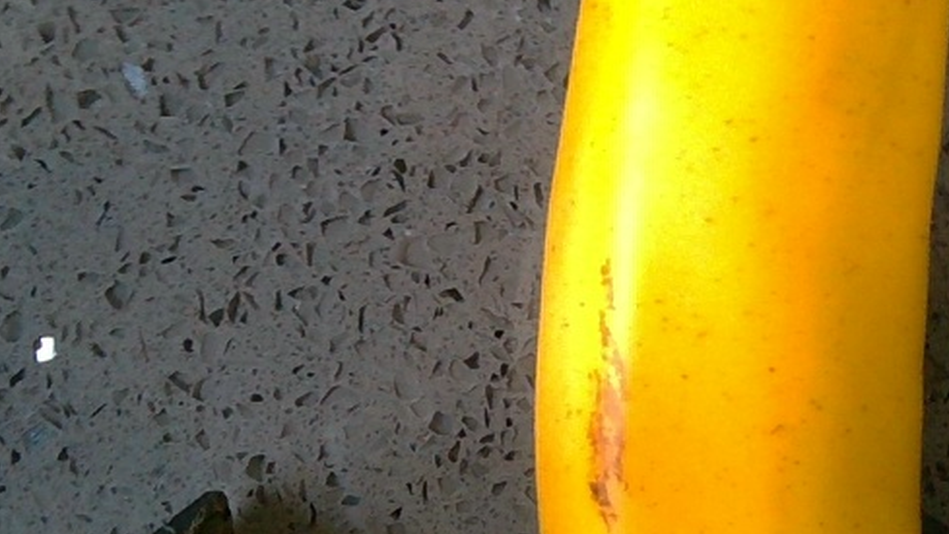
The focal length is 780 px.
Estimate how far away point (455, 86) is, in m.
0.10
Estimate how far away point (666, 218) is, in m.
0.07
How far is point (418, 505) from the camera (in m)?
0.10
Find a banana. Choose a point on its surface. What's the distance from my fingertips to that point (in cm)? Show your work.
Where the fingertips would meet: at (549, 518), depth ≈ 10.0 cm
Banana: at (736, 233), depth ≈ 7.1 cm
Forward = object depth − fingertip depth = 7.1 − 10.0 = -2.9 cm
Right of the fingertips ≈ 1.5 cm
Down from the fingertips ≈ -3.3 cm
Straight-line distance = √(forward² + right² + down²) = √((-2.9)² + 1.5² + (-3.3)²) = 4.6 cm
